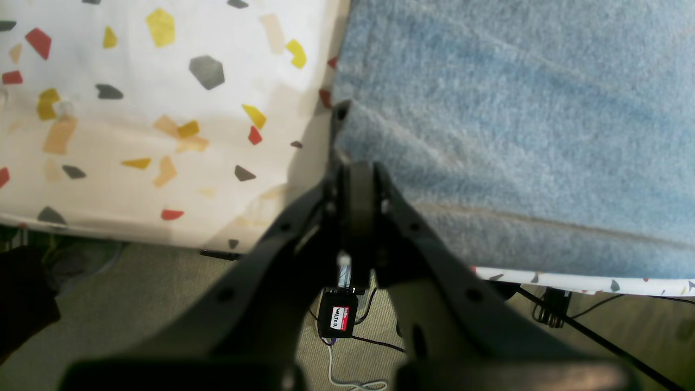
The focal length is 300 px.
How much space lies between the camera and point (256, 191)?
143mm

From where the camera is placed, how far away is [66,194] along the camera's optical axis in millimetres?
118

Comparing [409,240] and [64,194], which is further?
[64,194]

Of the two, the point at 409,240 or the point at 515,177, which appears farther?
the point at 515,177

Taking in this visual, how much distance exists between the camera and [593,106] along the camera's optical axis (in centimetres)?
19.2

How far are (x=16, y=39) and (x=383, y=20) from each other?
154 millimetres

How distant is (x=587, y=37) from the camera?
7.16 inches

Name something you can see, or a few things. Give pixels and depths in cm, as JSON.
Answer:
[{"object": "table", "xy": [136, 109], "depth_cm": 12.7}, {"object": "t-shirt", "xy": [516, 125], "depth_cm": 17.9}]

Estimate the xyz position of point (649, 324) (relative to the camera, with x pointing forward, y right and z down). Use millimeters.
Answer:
(1302, 1335, 567)

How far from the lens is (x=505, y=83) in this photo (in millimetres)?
172

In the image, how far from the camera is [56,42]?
11.6 centimetres

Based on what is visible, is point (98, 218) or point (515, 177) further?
point (515, 177)

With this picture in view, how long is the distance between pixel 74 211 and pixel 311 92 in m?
0.112

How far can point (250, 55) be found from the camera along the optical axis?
13.6 centimetres

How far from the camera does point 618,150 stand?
0.203m

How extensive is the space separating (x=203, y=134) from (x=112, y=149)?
0.121 feet

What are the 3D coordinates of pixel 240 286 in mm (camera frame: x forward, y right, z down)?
(65, -25, 19)

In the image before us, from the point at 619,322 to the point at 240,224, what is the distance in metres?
1.719
